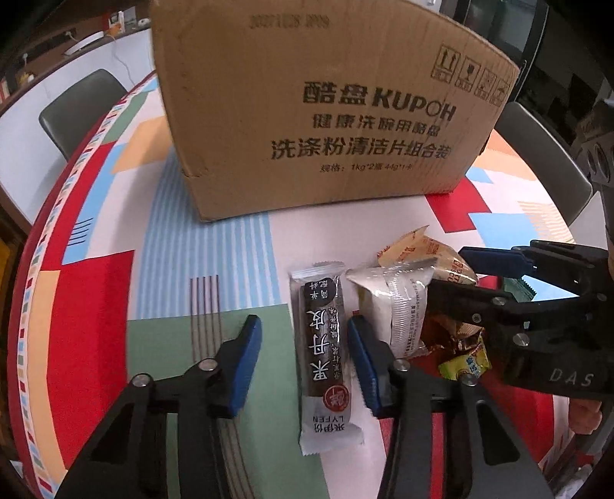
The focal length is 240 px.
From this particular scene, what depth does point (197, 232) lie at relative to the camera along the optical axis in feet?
0.506

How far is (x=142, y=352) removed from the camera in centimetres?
11.1

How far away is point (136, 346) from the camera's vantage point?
112 millimetres

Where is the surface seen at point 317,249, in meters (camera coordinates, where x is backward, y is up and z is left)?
(-0.155, 0.008, -0.009)

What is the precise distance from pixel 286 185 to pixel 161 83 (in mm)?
98

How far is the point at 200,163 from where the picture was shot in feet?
0.361

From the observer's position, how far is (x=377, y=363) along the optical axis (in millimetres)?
79

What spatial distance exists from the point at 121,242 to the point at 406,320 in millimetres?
203

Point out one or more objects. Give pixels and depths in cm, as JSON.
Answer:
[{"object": "large brown cardboard box", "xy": [326, 114], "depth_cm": 10.3}, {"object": "long black-and-silver snack bar", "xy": [324, 357], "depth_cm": 10.8}]

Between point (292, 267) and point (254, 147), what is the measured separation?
0.075m

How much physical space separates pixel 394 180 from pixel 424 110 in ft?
0.205

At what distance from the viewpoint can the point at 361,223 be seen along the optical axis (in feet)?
0.553

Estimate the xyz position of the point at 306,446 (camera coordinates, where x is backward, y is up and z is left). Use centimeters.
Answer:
(-9.6, -9.7, -0.1)

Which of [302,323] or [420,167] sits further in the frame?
[420,167]

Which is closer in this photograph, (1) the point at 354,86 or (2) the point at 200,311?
(1) the point at 354,86

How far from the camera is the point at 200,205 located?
5.39 inches

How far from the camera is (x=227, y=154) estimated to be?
0.111 metres

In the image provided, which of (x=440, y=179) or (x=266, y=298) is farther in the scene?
(x=440, y=179)
